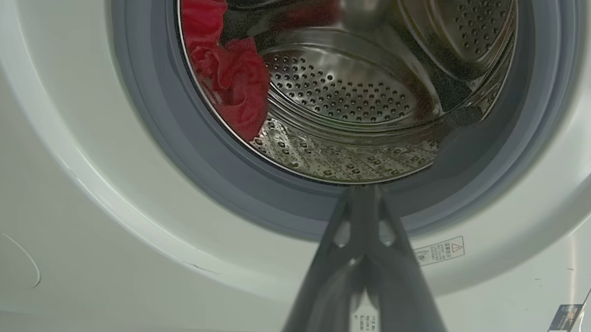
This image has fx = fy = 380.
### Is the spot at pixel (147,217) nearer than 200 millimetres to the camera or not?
no

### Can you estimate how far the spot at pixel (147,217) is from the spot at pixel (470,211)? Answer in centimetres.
It's about 31.8 centimetres.

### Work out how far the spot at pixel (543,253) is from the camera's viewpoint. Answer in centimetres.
Roughly 32.2 centimetres.

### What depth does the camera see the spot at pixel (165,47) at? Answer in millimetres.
The camera is 370 millimetres from the spot at pixel (165,47).

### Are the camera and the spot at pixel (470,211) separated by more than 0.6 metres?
no

